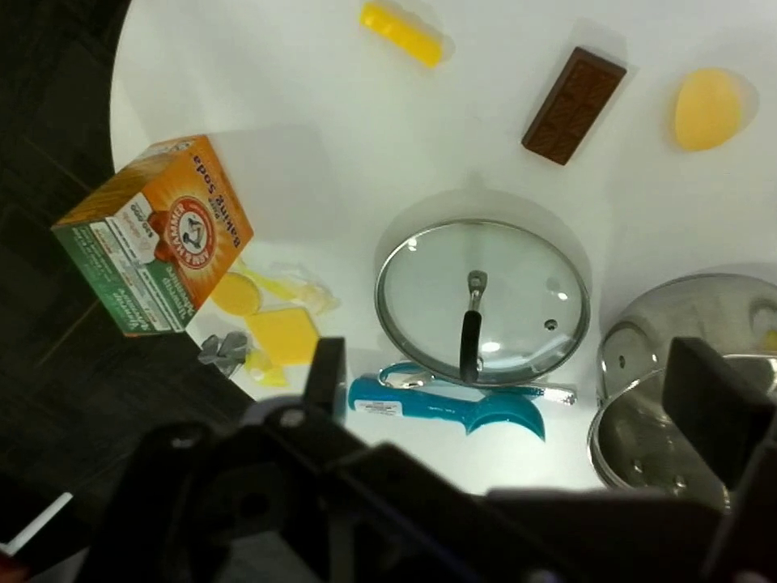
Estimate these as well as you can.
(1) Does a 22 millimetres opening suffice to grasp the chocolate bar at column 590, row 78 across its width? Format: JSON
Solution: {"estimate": false}
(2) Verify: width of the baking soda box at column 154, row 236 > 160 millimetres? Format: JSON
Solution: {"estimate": false}
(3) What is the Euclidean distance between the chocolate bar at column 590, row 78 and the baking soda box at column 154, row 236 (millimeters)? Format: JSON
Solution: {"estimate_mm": 281}
